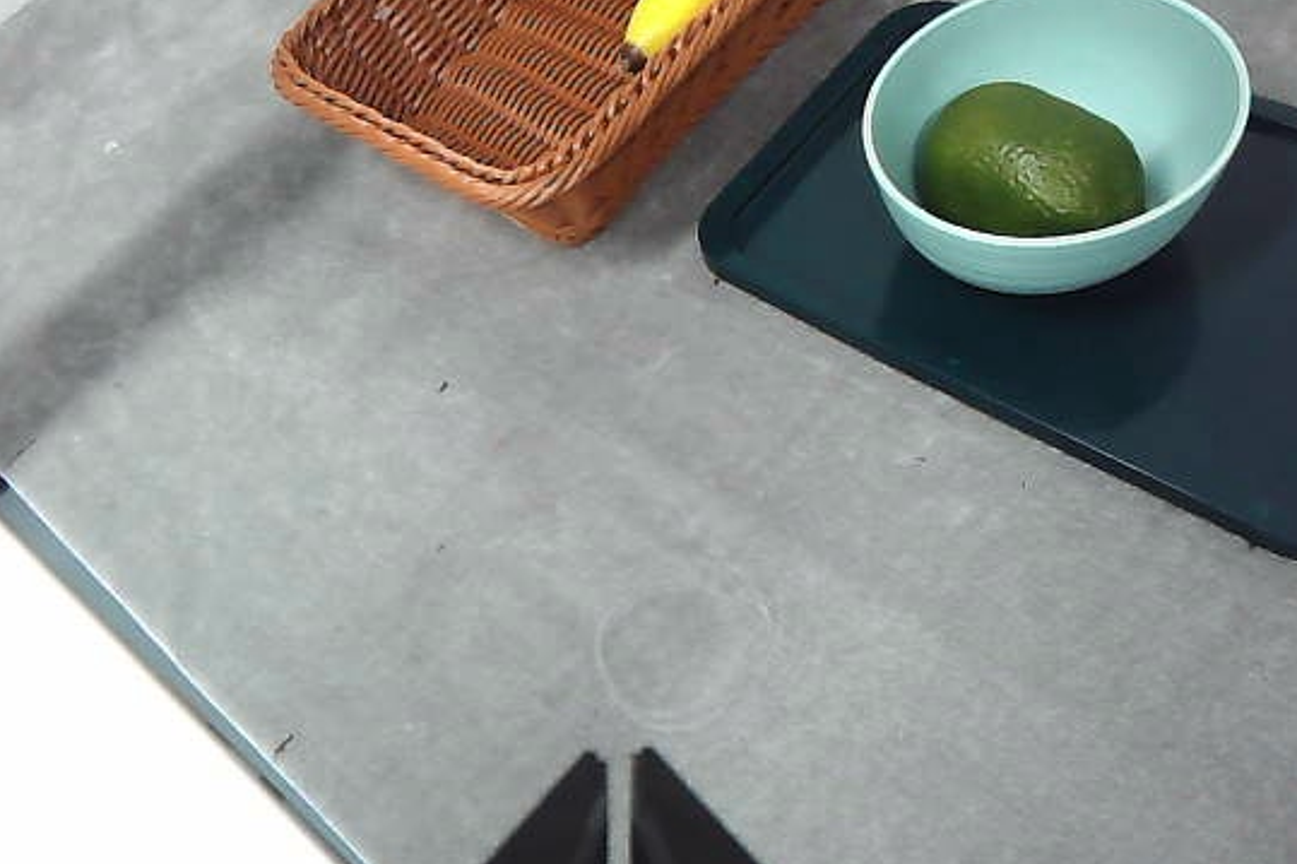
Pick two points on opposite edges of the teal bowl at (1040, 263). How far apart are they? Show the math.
Actual span ≈ 12.0 cm
Opposite edges: (890, 213), (1233, 42)
Span in the image = √((1233 − 890)² + (213 − 42)²) = 383 px
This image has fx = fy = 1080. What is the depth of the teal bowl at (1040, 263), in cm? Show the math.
Depth = focal length × actual span ÷ span in the image = 1080 × 12.0 ÷ 383 = 33.8 cm
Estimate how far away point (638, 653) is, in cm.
37.7
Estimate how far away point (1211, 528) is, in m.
0.34
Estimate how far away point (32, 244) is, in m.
0.60
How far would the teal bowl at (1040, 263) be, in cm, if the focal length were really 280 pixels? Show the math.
Depth = focal length × actual span ÷ span in the image = 280 × 12.0 ÷ 383 = 8.8 cm
